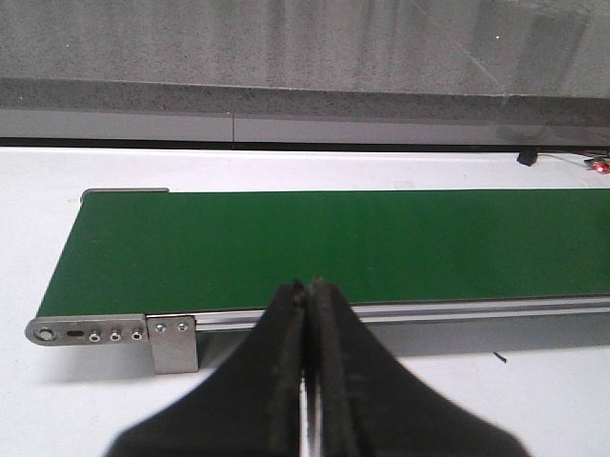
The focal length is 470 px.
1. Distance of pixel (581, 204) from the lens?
Roughly 0.494 m
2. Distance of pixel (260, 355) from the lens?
Roughly 0.083 m
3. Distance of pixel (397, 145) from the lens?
Roughly 0.693 m
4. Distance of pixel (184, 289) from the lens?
Roughly 0.361 m
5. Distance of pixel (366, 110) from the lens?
Roughly 0.638 m
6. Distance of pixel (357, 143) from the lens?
Roughly 0.683 m
